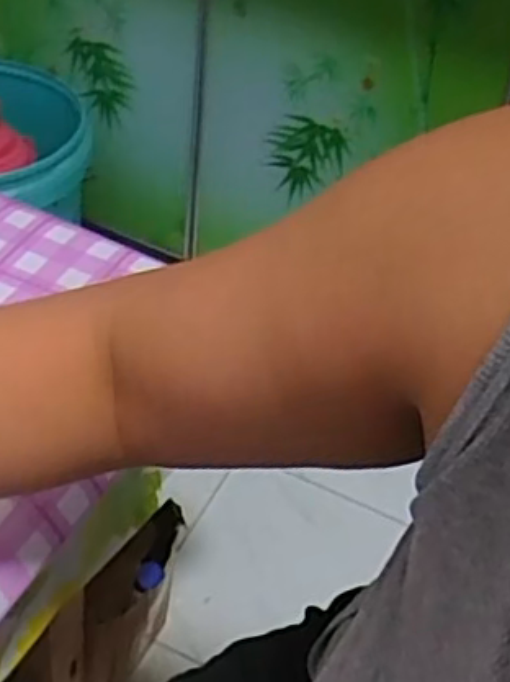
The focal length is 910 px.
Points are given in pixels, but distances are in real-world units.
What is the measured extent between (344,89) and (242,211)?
251mm

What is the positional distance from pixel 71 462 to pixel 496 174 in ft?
0.816

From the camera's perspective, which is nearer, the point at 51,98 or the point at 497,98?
the point at 497,98

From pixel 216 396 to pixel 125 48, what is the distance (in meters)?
1.014

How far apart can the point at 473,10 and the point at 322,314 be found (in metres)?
0.844

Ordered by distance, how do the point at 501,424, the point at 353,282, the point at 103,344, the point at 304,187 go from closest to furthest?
the point at 501,424 < the point at 353,282 < the point at 103,344 < the point at 304,187

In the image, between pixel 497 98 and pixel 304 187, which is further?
pixel 304 187

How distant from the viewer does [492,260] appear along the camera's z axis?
27.2cm

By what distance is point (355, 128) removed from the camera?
1170 millimetres

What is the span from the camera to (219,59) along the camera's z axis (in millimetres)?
1233

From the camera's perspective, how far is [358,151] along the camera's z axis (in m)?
1.190

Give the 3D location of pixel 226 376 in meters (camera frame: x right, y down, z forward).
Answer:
(-0.012, 0.015, 0.372)

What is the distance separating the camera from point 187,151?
1341 mm

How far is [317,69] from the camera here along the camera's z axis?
113.3 centimetres

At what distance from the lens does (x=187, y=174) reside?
4.487 ft

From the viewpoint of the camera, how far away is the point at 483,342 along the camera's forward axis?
0.917 ft

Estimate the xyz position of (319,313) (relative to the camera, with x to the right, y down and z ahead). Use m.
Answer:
(0.022, -0.010, 0.314)

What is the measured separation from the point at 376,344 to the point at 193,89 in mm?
1041

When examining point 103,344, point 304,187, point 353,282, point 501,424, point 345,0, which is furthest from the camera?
point 304,187

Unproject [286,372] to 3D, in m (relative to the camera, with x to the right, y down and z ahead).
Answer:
(0.012, 0.011, 0.338)

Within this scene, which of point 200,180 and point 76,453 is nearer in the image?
point 76,453

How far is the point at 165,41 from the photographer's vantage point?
1.241 metres

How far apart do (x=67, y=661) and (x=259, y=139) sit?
0.755m
